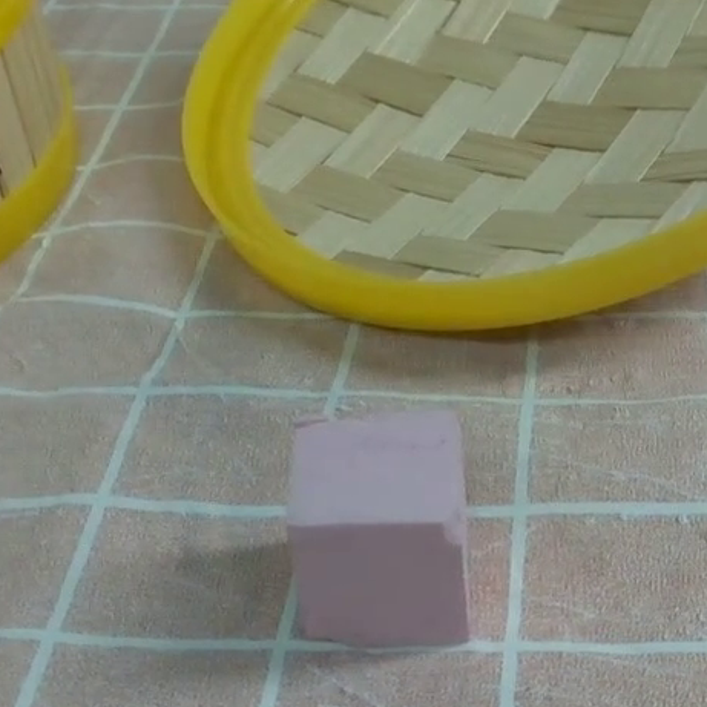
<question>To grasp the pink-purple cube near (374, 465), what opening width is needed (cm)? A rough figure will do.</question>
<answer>3 cm</answer>
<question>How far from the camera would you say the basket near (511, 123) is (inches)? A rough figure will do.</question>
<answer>17 in</answer>
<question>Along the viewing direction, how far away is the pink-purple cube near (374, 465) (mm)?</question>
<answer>281 mm</answer>
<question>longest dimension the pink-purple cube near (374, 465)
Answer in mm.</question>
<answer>48 mm</answer>
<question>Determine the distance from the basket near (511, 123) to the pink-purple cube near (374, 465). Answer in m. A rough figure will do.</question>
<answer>0.18 m</answer>
